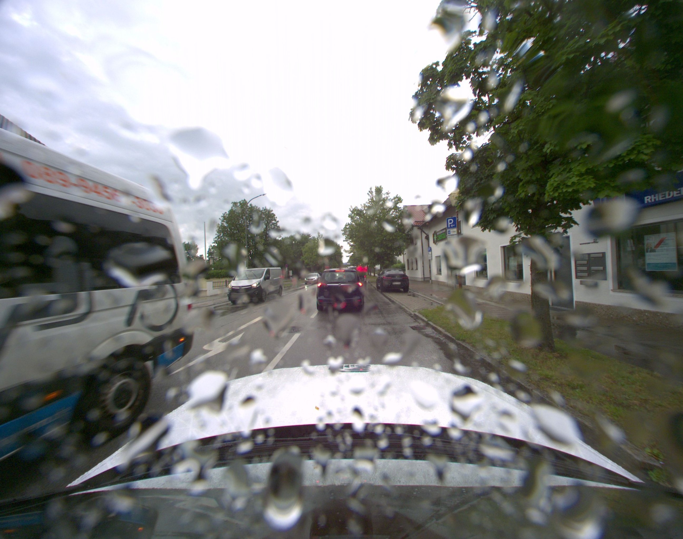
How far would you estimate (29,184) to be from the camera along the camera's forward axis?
75.0 inches

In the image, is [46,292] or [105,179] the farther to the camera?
[105,179]

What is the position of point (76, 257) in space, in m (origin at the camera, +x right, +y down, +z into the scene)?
(-2.21, -0.09, 2.09)

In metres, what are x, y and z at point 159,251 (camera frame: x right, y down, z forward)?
(-2.16, -0.18, 2.95)

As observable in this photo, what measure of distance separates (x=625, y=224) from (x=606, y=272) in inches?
50.3

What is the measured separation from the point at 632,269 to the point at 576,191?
6430 mm

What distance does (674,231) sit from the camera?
17.6 feet

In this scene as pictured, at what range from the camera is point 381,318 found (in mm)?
8012

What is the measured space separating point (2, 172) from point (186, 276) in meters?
1.80

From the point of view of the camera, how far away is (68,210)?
2.16 metres

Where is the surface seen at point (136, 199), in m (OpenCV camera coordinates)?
(-2.37, -0.76, 2.88)

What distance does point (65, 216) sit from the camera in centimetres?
217

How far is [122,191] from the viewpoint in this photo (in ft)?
8.87

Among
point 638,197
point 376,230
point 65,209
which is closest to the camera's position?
point 65,209

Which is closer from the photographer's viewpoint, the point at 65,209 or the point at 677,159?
the point at 65,209

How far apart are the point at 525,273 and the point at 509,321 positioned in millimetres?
4821

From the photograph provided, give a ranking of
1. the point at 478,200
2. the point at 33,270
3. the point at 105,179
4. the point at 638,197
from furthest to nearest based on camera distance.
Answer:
the point at 638,197 > the point at 478,200 > the point at 105,179 > the point at 33,270

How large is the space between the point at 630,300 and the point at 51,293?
10.3 meters

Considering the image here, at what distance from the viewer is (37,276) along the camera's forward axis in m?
1.80

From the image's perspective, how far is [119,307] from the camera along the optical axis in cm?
246

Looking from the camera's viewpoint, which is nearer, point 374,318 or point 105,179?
point 105,179

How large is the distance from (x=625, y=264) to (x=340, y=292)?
803 cm

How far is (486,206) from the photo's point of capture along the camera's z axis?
17.7ft
